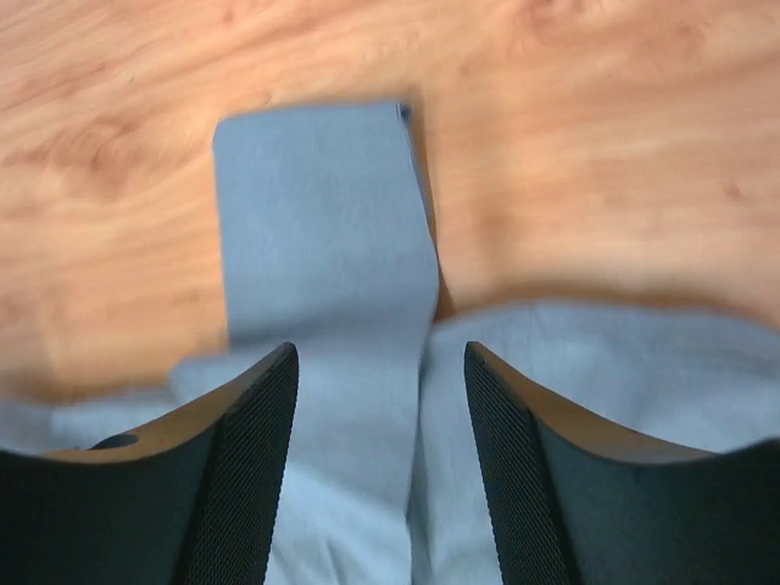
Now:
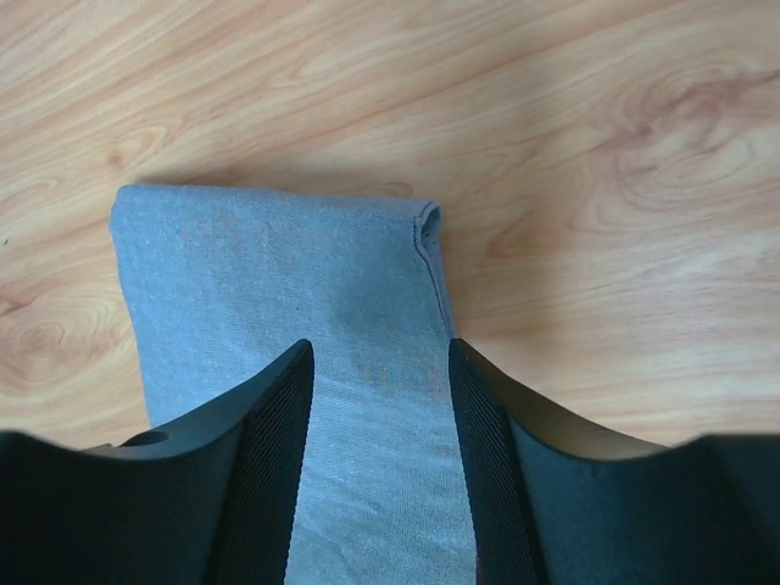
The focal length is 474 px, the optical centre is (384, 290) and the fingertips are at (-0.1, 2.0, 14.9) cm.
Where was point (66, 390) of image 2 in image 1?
[151, 194]
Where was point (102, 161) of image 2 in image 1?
[219, 18]
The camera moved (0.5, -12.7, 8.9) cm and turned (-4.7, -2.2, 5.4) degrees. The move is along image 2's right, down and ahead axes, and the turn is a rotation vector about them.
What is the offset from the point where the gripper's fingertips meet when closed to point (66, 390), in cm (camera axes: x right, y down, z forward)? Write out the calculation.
Same point in image 1: (151, 194)
Lens distortion: small
Corrected for the turn = (151, 194) rotated by (4.7, 2.2, -5.4) degrees = (159, 177)
Shift in y = 177 - 390 = -213 px
Pixels from centre = 177 - 290 = -113 px
Depth = (focal length * move down - pixels from centre * move ahead) / shift = (474 * (-12.7) - (-113) * 8.9) / (-213) = (-6019.8 - (-1005.7)) / (-213) = -5014.1 / (-213) = 23.5 cm
Right of the camera ≈ -16.0 cm
Down from the camera ≈ 5.0 cm
Offset = (right, down, depth) - fingertips = (-16.0, 5.0, 23.5) - (-0.1, 2.0, 14.9) = (-15.9, 3.0, 8.6) cm
If I closed now, would that point be between the fingertips? no
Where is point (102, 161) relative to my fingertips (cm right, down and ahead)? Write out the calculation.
Same point in image 1: (219, 18)
Lens distortion: small
Corrected for the turn = (219, 18) rotated by (4.7, 2.2, -5.4) degrees = (204, -15)
Shift in y = -15 - 161 = -176 px
Pixels from centre = -15 - 290 = -305 px
Depth = (focal length * move down - pixels from centre * move ahead) / shift = (474 * (-12.7) - (-305) * 8.9) / (-176) = (-6019.8 - (-2714.5)) / (-176) = -3305.3 / (-176) = 18.8 cm
Right of the camera = (x - centre x) * depth / focal length = (102 - 384) * 18.8 / 474 = -11.2 cm
Down from the camera = (y - centre y) * depth / focal length = (161 - 290) * 18.8 / 474 = -5.1 cm
Offset = (right, down, depth) - fingertips = (-11.2, -5.1, 18.8) - (-0.1, 2.0, 14.9) = (-11.1, -7.1, 3.9) cm
If I closed now, would that point be between the fingertips? no
